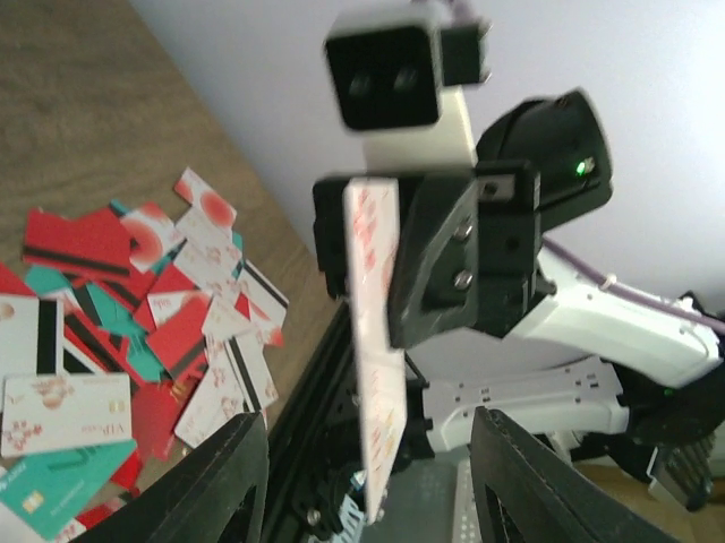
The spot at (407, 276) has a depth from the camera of 0.134 m.
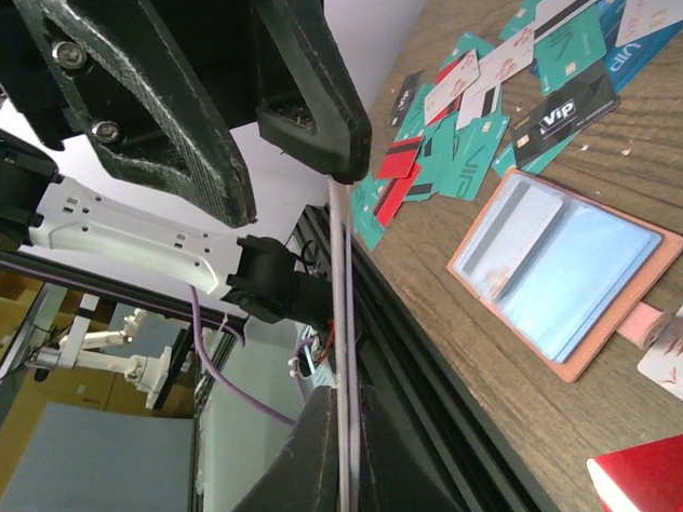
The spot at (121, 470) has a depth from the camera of 3.226 m.
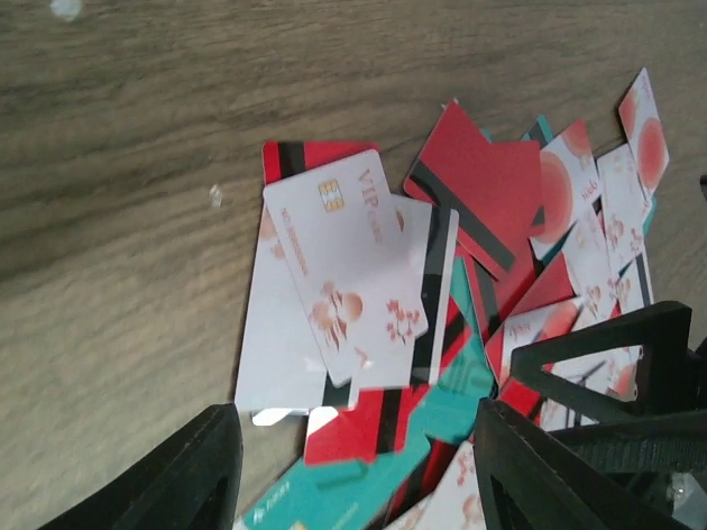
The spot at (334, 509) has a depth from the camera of 0.194 m.
